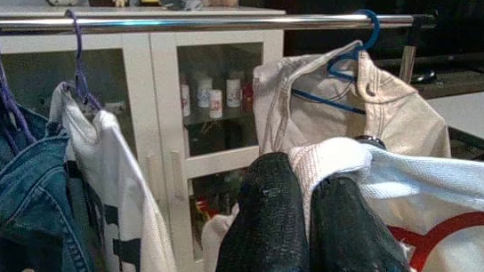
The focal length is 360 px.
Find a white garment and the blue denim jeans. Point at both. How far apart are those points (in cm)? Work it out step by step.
White garment: pixel (399, 118), depth ≈ 55.8 cm
Blue denim jeans: pixel (33, 232), depth ≈ 36.8 cm
Offset in the image plane ≈ 46.9 cm
Depth offset = 55.8 - 36.8 = 19.0 cm
Total distance = sqrt(offset in the image plane^2 + depth offset^2) = sqrt(46.9^2 + 19.0^2) = 50.6 cm
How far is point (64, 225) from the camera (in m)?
0.361
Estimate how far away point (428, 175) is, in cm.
11.5
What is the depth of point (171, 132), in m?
0.942
